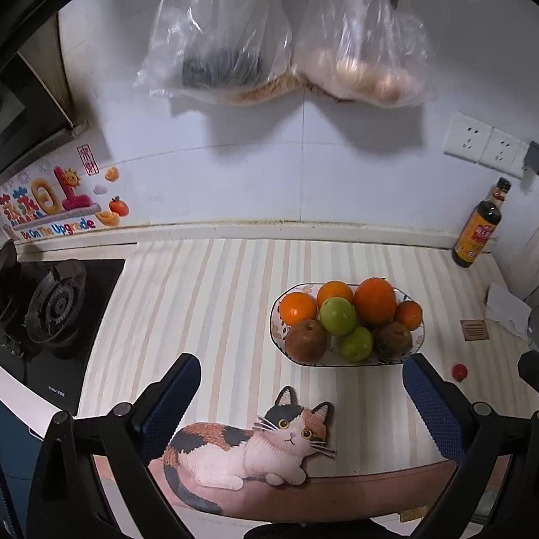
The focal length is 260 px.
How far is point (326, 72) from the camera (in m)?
0.226
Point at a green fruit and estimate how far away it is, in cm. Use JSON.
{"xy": [336, 313], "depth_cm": 37.3}
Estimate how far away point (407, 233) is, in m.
0.551
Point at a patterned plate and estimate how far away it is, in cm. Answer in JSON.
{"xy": [331, 358], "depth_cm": 40.9}
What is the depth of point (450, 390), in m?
0.074
